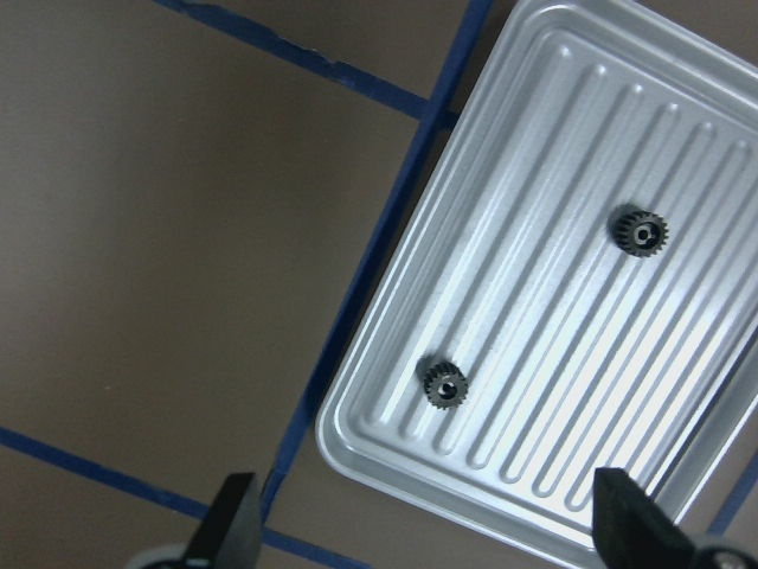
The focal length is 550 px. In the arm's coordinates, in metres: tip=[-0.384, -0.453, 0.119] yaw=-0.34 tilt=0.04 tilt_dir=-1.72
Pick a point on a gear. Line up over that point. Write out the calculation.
Gear: pixel (445, 385)
Going straight down, the gripper lands at: (403, 360)
Error right in the image ≈ 0.021 m
Error up in the image ≈ -0.012 m
Image right, in the arm's axes = (cos(yaw), sin(yaw)) = (cos(-0.34), sin(-0.34)) = (0.943, -0.333)
Image up, in the arm's axes = (-sin(yaw), cos(yaw)) = (0.333, 0.943)
Move = error right × image right + error up × image up = 0.021 × (0.943, -0.333) + (-0.012) × (0.333, 0.943) = (0.016, -0.018) m
Goal = tip + move = (-0.384, -0.453) + (0.016, -0.018) = (-0.368, -0.471) m
Distance to move = √(0.016² + (-0.018)²) = 0.024 m
Lined up to begin with (within 0.02 m)? 0.024 ≥ 0.02, so no
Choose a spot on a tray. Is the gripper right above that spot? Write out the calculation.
Tray: pixel (604, 356)
Going straight down, the gripper lands at: (403, 360)
Error right in the image ≈ 0.104 m
Error up in the image ≈ 0.001 m
Image right, in the arm's axes = (cos(yaw), sin(yaw)) = (cos(-0.34), sin(-0.34)) = (0.943, -0.333)
Image up, in the arm's axes = (-sin(yaw), cos(yaw)) = (0.333, 0.943)
Move = error right × image right + error up × image up = 0.104 × (0.943, -0.333) + 0.001 × (0.333, 0.943) = (0.098, -0.034) m
Goal = tip + move = (-0.384, -0.453) + (0.098, -0.034) = (-0.286, -0.487) m
Distance to move = √(0.098² + (-0.034)²) = 0.104 m
Lined up (within 0.02 m)? 0.104 ≥ 0.02, so no
